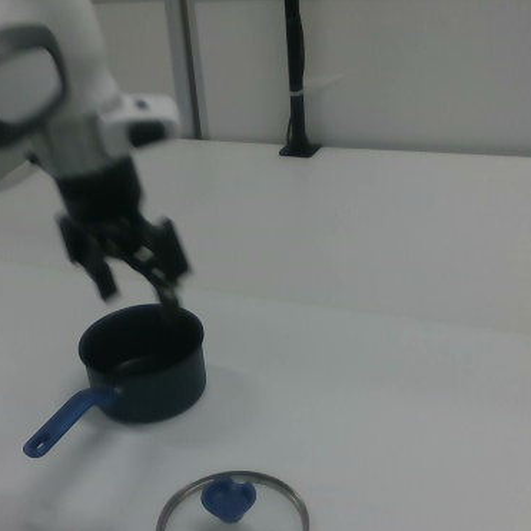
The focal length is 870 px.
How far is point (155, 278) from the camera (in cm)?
80.7
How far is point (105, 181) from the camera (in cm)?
76.3
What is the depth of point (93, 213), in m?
0.777
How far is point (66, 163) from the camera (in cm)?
74.5
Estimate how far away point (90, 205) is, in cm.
77.2
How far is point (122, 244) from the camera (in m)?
0.807
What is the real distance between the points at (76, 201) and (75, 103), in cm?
9.1
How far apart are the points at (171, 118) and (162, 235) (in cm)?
10.4
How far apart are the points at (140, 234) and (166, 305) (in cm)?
7.7
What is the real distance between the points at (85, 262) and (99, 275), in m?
0.021
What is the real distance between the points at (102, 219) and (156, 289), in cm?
8.7
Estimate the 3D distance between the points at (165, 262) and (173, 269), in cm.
2.0
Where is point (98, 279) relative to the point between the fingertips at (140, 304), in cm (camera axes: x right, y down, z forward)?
-4.4, -2.5, 1.0
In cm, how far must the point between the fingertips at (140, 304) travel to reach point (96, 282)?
5.2
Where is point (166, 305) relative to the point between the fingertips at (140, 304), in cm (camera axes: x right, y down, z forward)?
2.6, 0.3, -4.5
